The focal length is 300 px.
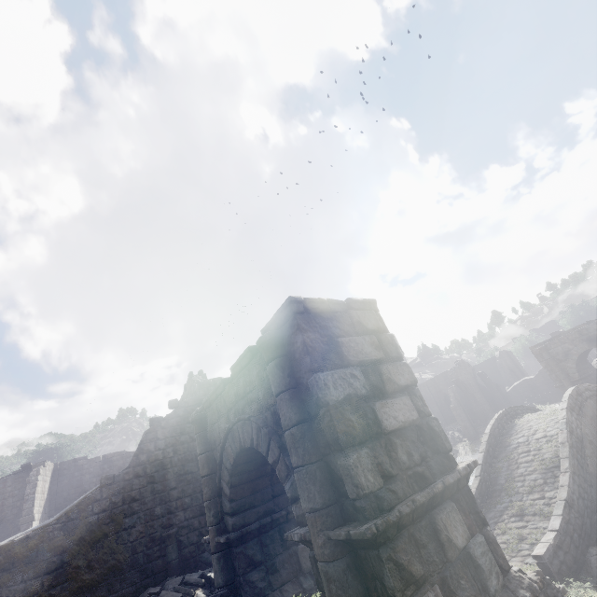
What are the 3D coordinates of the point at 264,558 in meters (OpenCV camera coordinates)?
(-0.91, 6.96, 8.00)

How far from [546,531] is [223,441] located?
11.2 m

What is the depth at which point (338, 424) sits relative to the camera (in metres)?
4.84

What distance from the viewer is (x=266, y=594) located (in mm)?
7602

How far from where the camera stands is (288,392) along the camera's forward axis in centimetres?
554

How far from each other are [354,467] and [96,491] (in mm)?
12260

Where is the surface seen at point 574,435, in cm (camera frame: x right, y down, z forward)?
(1138, 564, 1232)

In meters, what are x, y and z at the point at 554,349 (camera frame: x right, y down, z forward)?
(23.09, 4.59, 26.92)

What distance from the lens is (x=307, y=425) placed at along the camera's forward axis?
17.2ft

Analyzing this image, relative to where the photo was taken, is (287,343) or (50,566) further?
(50,566)

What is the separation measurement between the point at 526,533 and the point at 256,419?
1097 cm

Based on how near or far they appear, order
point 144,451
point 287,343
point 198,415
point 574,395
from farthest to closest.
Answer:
point 574,395, point 144,451, point 198,415, point 287,343

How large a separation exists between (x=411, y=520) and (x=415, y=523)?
127 millimetres

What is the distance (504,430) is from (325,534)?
16.5 meters

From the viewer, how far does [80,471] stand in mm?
26312

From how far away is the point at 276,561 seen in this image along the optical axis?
8.10 metres

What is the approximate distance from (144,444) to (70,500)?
66.4ft

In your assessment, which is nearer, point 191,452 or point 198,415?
point 198,415

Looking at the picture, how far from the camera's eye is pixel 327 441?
16.1 ft

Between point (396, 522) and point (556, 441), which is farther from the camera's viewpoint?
point (556, 441)

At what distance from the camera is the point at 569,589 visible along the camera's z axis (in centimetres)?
698

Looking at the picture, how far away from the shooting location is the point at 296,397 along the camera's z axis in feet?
18.0

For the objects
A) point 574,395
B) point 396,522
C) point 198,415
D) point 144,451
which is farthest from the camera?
point 574,395
